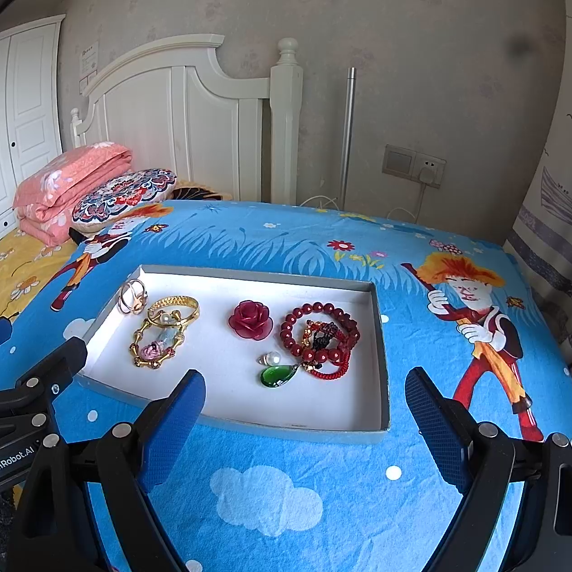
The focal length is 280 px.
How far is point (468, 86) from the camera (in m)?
0.478
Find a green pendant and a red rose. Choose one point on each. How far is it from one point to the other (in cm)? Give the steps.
Green pendant: pixel (277, 375), depth ~ 23.9 cm
Red rose: pixel (250, 319), depth ~ 26.8 cm
Difference across the image ~ 5.5 cm
Depth difference = 26.8 - 23.9 = 2.9 cm
Total distance = sqrt(difference across the image**2 + depth difference**2) = sqrt(5.5**2 + 2.9**2) = 6.2 cm
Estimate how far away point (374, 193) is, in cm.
78.5
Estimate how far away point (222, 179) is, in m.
0.910
